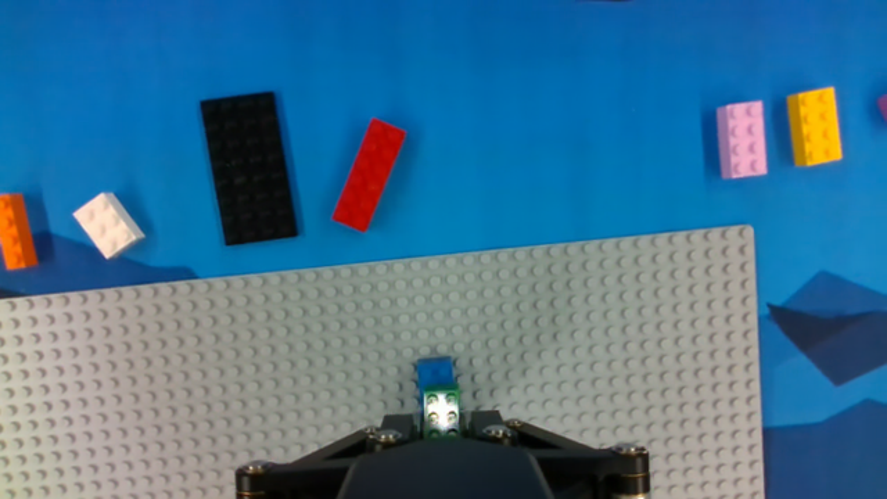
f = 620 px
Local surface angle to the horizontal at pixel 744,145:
2 deg
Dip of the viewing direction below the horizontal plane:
85 deg
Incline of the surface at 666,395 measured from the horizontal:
5 deg
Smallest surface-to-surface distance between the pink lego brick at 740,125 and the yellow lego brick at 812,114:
1.4 cm
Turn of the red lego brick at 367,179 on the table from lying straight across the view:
67 deg
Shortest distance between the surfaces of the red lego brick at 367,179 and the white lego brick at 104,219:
8.4 cm
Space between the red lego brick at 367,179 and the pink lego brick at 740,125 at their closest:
13.8 cm
